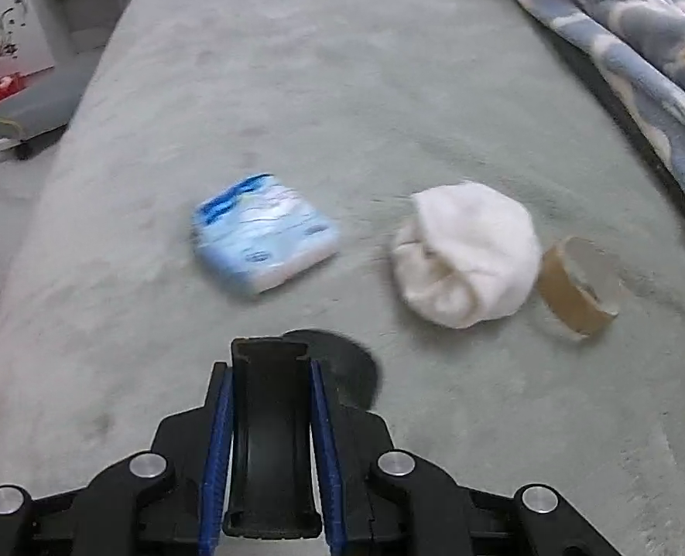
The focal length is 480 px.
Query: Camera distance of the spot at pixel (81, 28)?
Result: The camera depth at the spot at pixel (81, 28) is 146.8 cm.
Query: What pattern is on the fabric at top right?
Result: It has pale, cream-coloured shapes on a blue background.
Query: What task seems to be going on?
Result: Picking up small objects
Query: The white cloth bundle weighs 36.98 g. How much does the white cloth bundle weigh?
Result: The white cloth bundle weighs 36.98 g.
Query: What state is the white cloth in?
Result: It is bundled up into a rounded ball.
